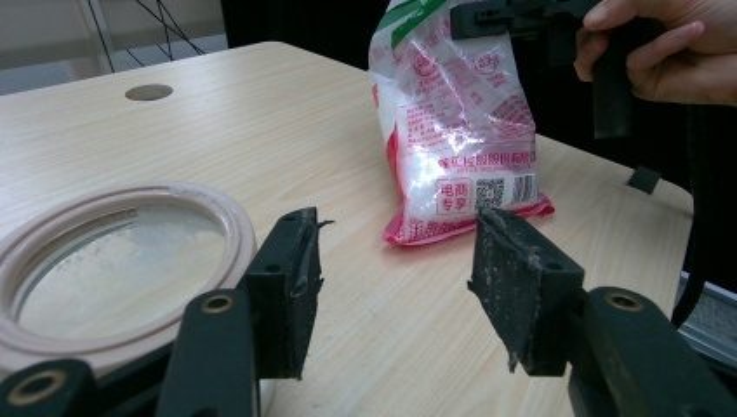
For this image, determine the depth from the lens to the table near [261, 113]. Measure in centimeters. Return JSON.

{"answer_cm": 40.3}

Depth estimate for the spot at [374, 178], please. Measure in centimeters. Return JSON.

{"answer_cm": 32.3}

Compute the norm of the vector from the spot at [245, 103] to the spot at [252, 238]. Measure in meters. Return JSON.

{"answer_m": 0.336}

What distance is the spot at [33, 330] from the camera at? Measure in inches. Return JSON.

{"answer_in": 4.0}

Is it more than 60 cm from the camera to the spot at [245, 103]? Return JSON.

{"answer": false}

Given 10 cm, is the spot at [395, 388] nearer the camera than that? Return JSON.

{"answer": false}

